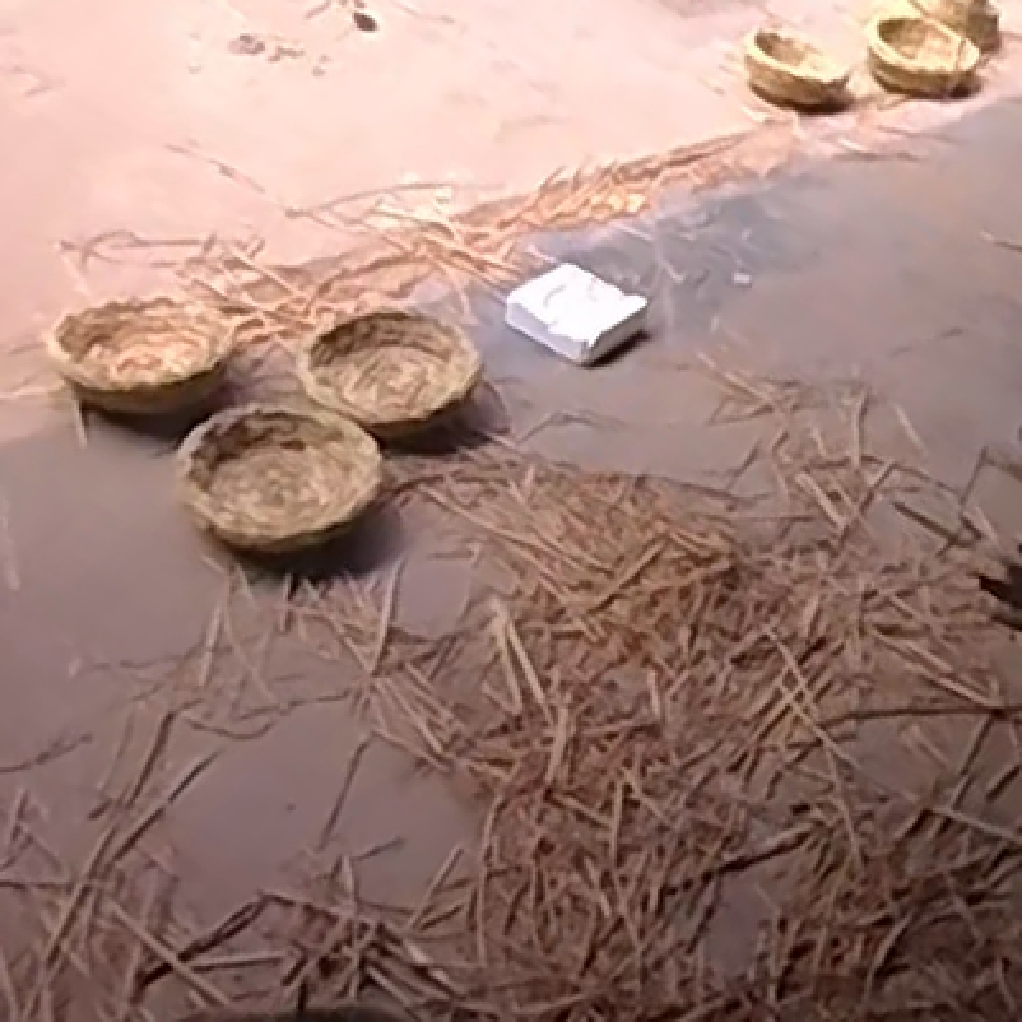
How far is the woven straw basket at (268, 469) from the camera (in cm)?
148.1
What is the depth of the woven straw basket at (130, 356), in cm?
161.8
